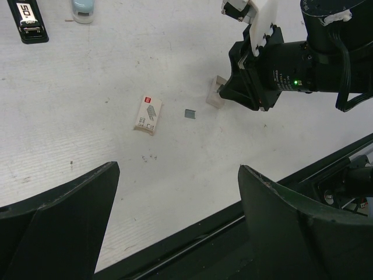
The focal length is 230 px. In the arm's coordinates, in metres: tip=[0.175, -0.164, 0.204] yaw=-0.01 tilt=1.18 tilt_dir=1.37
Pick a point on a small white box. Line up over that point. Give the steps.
Small white box: pixel (148, 114)
Going straight down, the gripper lands at: (126, 185)
Error right in the picture ≈ 0.022 m
Error up in the picture ≈ 0.101 m
Picture right, in the arm's axes = (cos(yaw), sin(yaw)) = (cos(-0.01), sin(-0.01)) = (1.000, -0.010)
Picture up, in the arm's axes = (-sin(yaw), cos(yaw)) = (0.010, 1.000)
Move = error right × picture right + error up × picture up = 0.022 × (1.000, -0.010) + 0.101 × (0.010, 1.000) = (0.023, 0.101) m
New position = tip + move = (0.175, -0.164) + (0.023, 0.101) = (0.198, -0.063) m
Length of the move = √(0.023² + 0.101²) = 0.104 m
Already lined up (within 0.02 m)? 0.104 ≥ 0.02, so no
